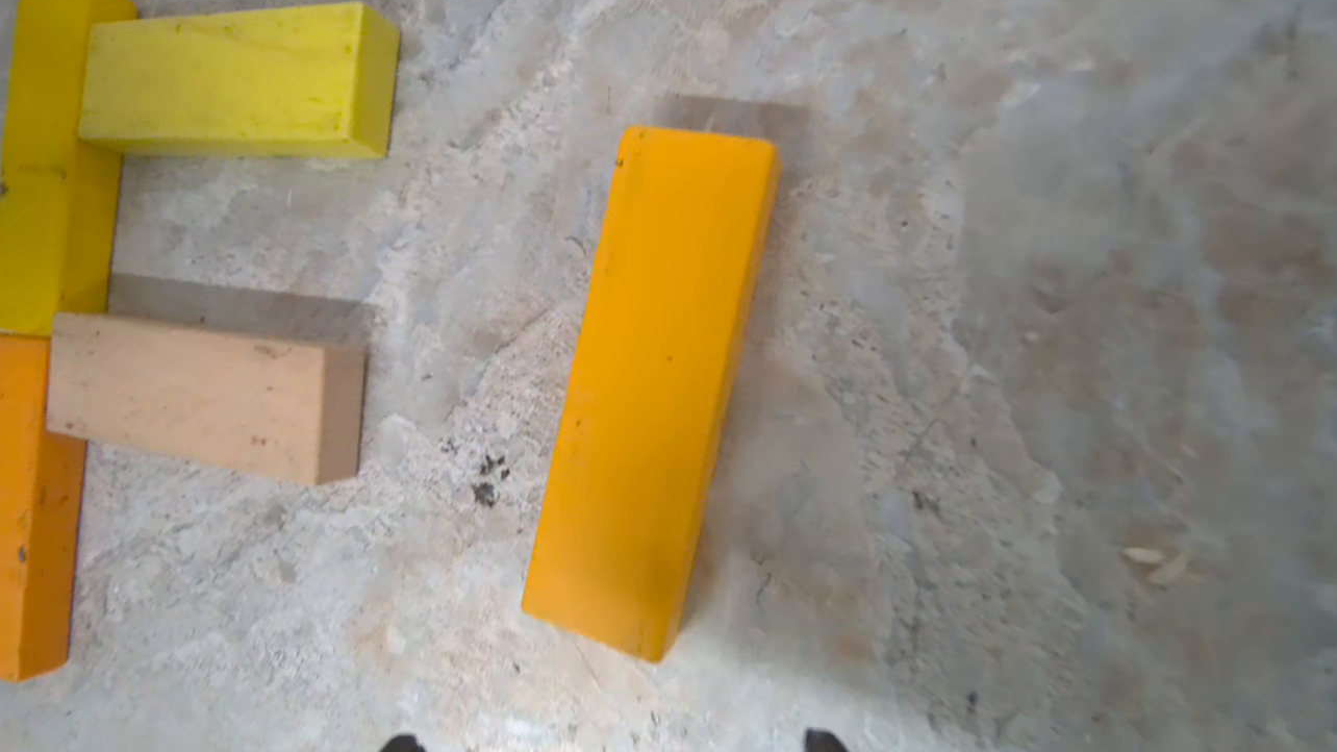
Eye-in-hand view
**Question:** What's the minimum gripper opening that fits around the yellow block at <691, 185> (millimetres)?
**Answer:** approx. 31 mm

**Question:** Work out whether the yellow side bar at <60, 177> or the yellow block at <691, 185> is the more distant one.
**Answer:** the yellow side bar

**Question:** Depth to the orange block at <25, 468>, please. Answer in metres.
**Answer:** approx. 0.193 m

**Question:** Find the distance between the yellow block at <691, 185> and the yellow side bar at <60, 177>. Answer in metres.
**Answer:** approx. 0.177 m

